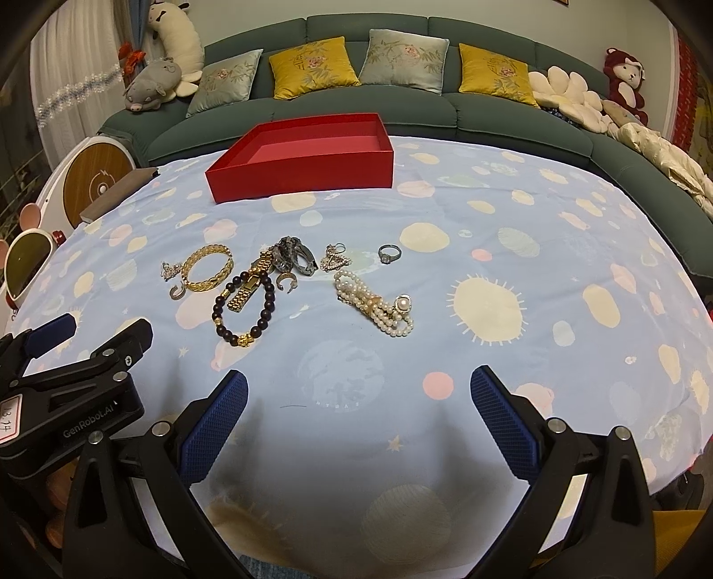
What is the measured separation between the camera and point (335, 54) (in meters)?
1.01

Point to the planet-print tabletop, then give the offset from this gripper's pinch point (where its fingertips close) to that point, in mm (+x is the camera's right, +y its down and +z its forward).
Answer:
[557, 250], offset (216, -79, 107)

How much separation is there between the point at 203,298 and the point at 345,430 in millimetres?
164

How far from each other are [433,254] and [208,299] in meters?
0.20

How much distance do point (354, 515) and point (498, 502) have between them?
0.08 m

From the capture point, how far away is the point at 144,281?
23.3 centimetres

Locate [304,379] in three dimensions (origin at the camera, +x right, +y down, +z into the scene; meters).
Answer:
(-0.033, 0.056, 0.163)

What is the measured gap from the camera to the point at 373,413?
0.483 ft

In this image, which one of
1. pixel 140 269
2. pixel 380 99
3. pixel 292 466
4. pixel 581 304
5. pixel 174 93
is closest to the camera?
pixel 292 466

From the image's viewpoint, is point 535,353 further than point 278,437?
Yes

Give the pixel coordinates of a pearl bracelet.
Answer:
[374,303]

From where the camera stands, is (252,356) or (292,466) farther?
(252,356)

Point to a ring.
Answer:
(389, 254)

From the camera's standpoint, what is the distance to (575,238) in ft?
0.83

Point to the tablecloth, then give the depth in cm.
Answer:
(513,379), 15.3 cm

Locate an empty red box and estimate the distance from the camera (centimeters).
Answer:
(307, 161), 29.0 centimeters

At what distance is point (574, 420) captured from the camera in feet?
0.41

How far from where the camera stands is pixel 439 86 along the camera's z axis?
1017 mm

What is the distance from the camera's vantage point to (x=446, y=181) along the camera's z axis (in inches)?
13.21

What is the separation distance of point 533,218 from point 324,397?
304 millimetres

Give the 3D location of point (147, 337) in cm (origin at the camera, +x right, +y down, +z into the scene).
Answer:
(-12.5, 2.9, 12.7)

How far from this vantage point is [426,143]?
0.44 meters
